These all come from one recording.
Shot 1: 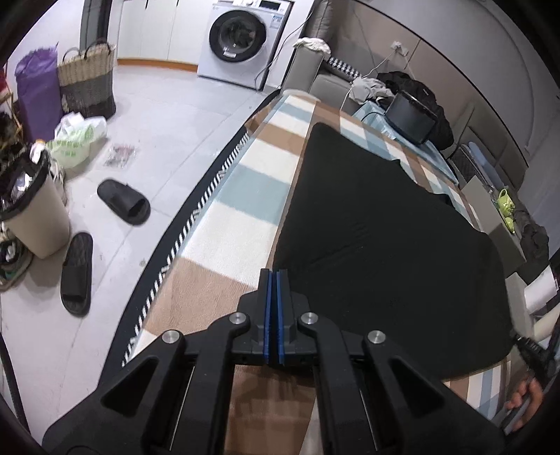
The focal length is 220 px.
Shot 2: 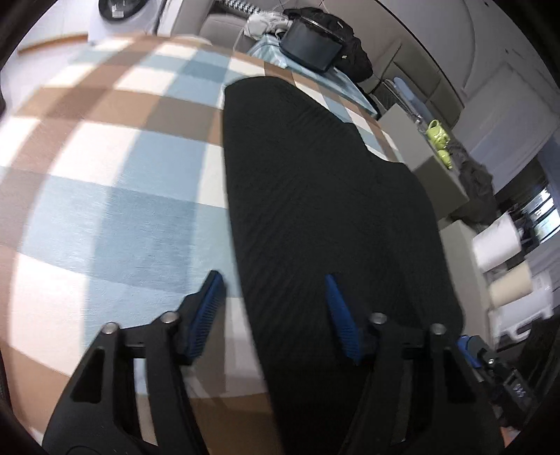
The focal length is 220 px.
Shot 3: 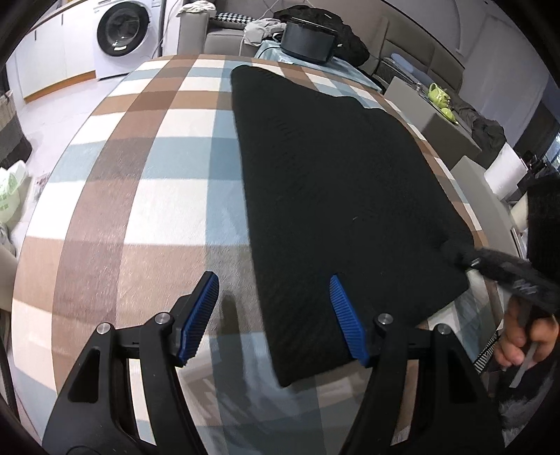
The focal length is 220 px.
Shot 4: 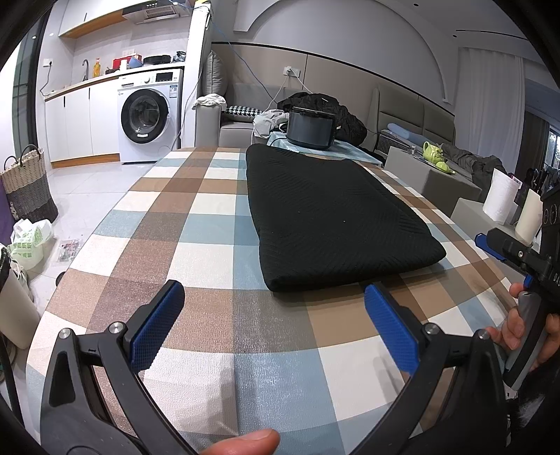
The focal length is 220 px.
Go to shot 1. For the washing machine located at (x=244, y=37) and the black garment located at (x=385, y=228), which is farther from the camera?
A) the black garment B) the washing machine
B) the washing machine

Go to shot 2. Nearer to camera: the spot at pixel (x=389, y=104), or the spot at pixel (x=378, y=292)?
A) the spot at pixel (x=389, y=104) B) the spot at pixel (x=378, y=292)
B) the spot at pixel (x=378, y=292)

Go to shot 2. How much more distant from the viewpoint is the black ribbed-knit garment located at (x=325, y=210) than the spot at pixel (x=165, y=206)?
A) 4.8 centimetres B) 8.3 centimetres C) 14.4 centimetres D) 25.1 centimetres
A) 4.8 centimetres

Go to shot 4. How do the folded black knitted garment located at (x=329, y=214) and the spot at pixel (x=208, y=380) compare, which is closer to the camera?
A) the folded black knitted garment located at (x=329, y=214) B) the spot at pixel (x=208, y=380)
B) the spot at pixel (x=208, y=380)

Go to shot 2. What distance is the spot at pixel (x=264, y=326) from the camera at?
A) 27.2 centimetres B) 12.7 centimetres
B) 12.7 centimetres

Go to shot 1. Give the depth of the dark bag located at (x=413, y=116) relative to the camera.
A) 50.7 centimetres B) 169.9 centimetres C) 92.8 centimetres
C) 92.8 centimetres

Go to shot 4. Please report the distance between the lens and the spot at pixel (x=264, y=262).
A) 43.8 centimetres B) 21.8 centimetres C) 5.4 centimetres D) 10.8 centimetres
B) 21.8 centimetres

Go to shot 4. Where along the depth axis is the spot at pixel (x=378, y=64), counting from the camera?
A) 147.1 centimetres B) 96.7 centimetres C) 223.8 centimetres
C) 223.8 centimetres

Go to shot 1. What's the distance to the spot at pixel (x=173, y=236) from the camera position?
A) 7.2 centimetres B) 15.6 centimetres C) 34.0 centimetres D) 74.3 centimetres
D) 74.3 centimetres

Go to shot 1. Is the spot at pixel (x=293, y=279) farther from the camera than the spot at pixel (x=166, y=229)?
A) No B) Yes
A) No

